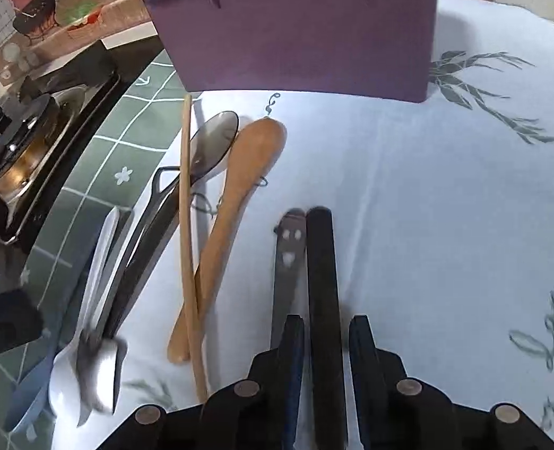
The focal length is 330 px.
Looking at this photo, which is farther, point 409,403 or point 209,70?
point 209,70

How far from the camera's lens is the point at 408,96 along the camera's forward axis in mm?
175

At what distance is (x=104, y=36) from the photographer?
1.446ft

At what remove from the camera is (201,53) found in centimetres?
20.3

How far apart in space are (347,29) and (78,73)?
275 mm

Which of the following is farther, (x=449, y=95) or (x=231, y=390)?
(x=449, y=95)

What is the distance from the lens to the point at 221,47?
19.4cm

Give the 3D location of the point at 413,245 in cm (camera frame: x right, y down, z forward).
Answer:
(6.0, 0.9, 13.5)

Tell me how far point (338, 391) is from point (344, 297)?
0.040 meters

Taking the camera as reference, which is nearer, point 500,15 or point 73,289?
point 73,289

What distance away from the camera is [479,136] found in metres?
0.154

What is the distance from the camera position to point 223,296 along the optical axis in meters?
0.147

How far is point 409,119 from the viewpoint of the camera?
0.562 ft

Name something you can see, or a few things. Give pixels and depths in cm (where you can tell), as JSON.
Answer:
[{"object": "dark-handled spoon", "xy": [323, 305], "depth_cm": 13.0}, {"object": "blue spoon", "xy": [26, 393]}, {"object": "white cloth", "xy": [460, 226], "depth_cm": 13.3}, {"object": "metal spoon", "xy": [286, 263], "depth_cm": 14.7}, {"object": "purple bin", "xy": [305, 24], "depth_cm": 15.8}]

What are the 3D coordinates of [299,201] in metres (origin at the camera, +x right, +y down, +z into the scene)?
(0.011, -0.012, 0.162)

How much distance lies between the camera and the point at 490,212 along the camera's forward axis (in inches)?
5.19

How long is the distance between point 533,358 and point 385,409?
3.21 inches

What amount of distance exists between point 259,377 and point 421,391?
0.150 ft
